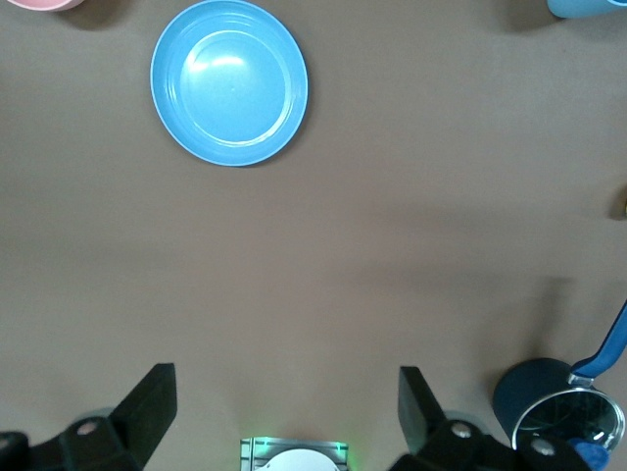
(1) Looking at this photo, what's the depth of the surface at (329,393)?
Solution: About 64.5 cm.
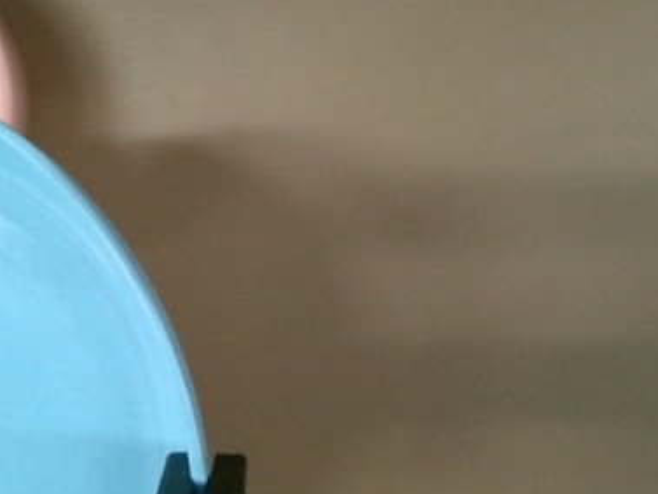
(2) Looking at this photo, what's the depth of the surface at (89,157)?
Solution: About 30.3 cm.
